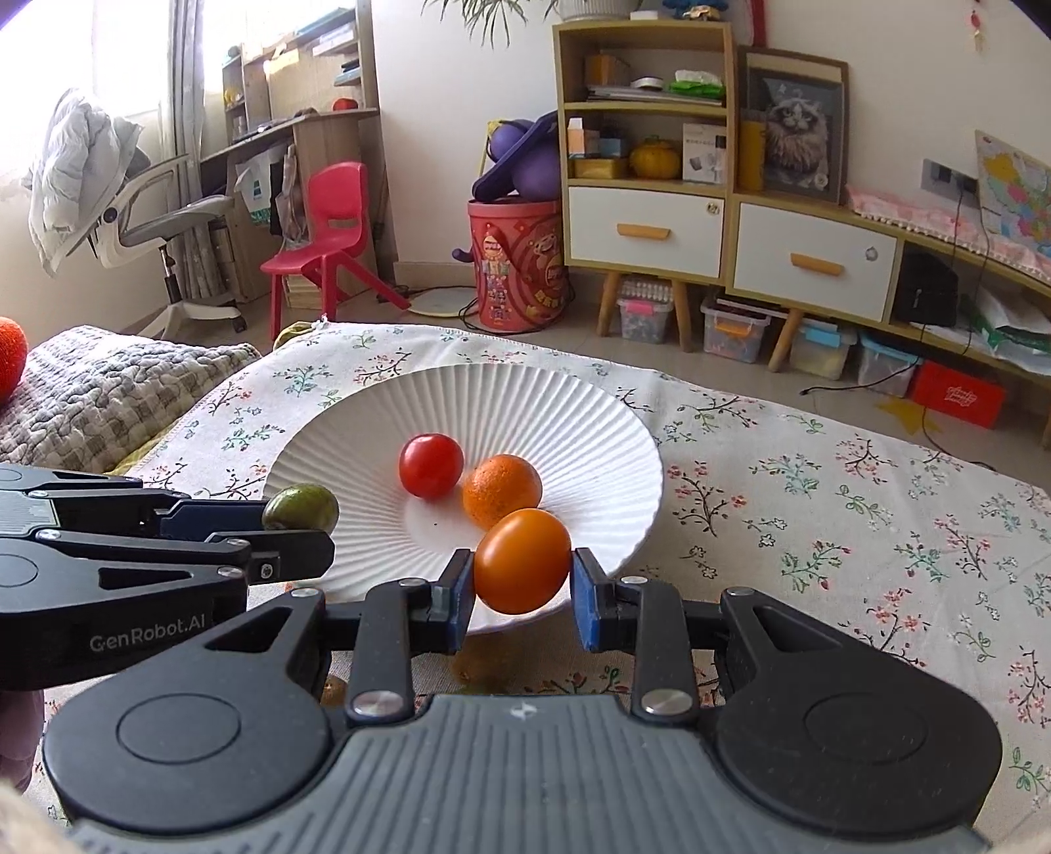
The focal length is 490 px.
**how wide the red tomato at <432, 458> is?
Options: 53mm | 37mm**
37mm

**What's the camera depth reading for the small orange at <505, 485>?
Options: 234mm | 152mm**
234mm

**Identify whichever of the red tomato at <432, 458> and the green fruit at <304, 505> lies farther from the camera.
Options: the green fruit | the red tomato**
the red tomato

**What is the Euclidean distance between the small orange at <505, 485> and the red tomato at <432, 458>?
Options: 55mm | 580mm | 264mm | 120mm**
55mm

